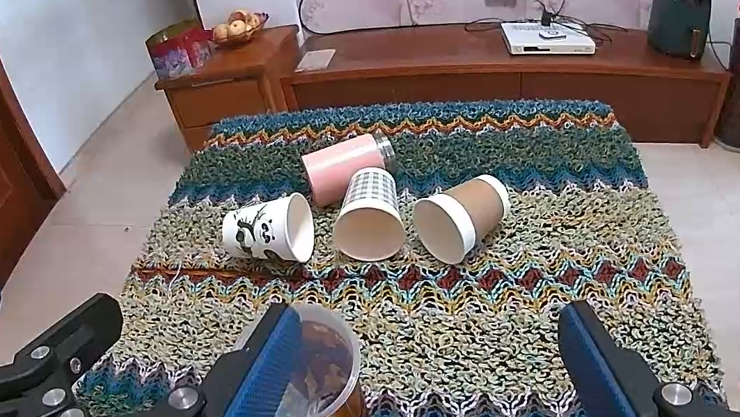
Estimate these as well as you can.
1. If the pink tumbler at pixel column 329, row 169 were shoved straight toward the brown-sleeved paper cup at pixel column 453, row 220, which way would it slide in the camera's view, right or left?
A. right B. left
A
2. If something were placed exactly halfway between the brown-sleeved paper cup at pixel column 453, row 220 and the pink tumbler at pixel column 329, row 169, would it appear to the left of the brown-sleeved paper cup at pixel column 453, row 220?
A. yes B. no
A
